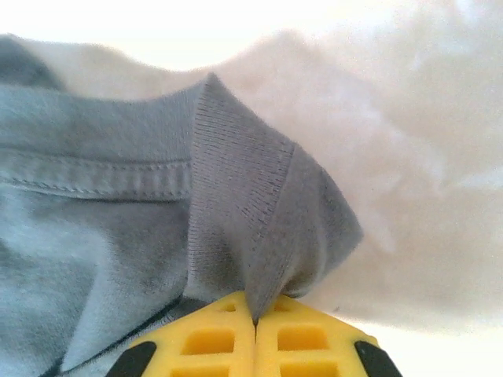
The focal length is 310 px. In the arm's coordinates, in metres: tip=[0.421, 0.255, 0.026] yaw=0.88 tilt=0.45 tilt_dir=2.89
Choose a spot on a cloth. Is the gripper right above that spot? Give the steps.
Cloth: pixel (145, 210)
Spot straight below the gripper: (262, 290)
Error right in the picture ≈ -0.039 m
Error up in the picture ≈ 0.029 m
Picture right, in the arm's axes = (cos(yaw), sin(yaw)) = (cos(0.88), sin(0.88)) = (0.637, 0.771)
Picture up, in the arm's axes = (-sin(yaw), cos(yaw)) = (-0.771, 0.637)
Move = error right × picture right + error up × picture up = -0.039 × (0.637, 0.771) + 0.029 × (-0.771, 0.637) = (-0.047, -0.012) m
Goal = tip + move = (0.421, 0.255) + (-0.047, -0.012) = (0.374, 0.243) m
Distance to move = √((-0.047)² + (-0.012)²) = 0.049 m
Lined up (within 0.02 m)? 0.049 ≥ 0.02, so no
